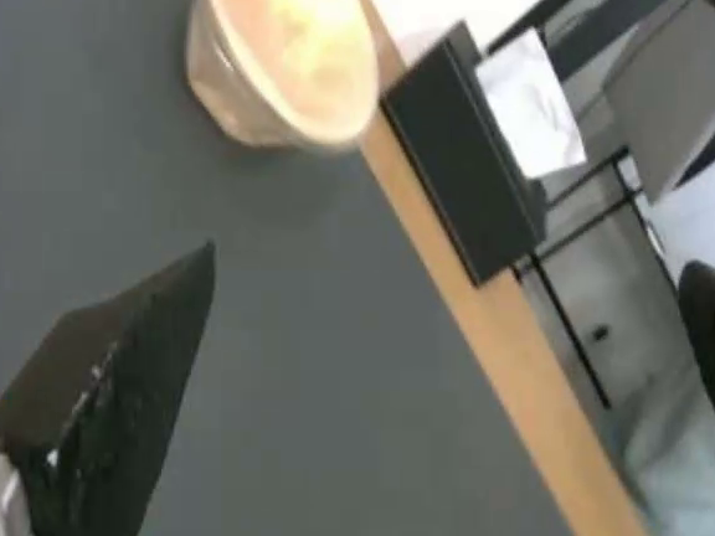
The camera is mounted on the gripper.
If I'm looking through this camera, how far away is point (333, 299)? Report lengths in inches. Approximately 17.7 inches.
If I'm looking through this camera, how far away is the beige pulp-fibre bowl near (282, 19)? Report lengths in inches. Approximately 17.7 inches.
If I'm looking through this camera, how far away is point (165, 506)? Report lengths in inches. Approximately 11.0 inches.
